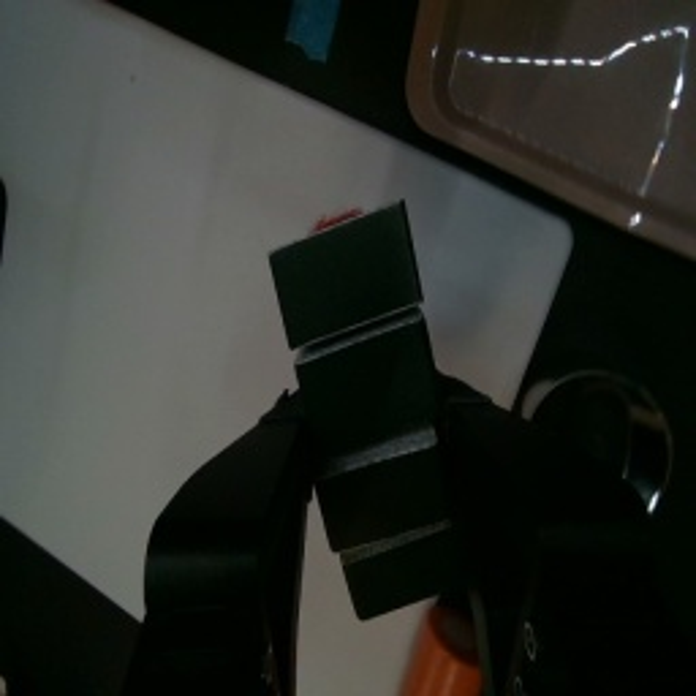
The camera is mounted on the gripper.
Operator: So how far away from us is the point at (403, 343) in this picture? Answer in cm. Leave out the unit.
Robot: 10.8
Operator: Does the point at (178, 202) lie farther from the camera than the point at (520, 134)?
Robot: yes
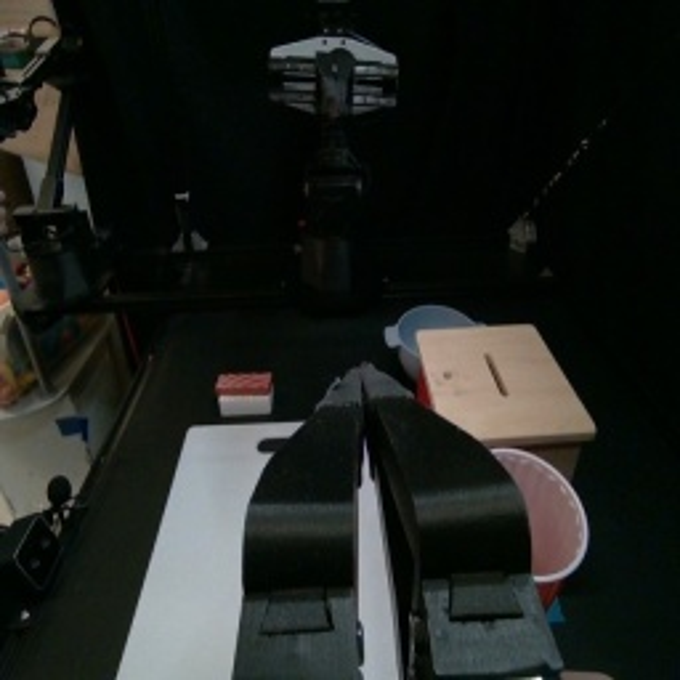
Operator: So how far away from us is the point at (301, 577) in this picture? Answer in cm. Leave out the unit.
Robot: 7.0
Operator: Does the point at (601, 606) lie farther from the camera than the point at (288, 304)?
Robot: no
